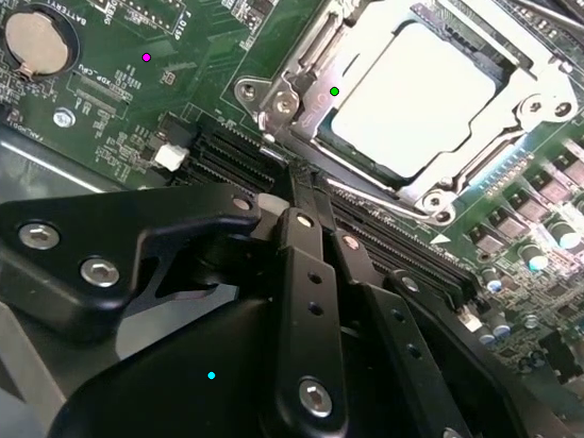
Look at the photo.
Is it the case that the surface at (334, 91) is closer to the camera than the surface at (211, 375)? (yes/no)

No.

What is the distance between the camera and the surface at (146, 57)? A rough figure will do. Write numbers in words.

Five inches.

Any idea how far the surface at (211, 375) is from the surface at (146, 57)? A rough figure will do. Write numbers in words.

Four inches.

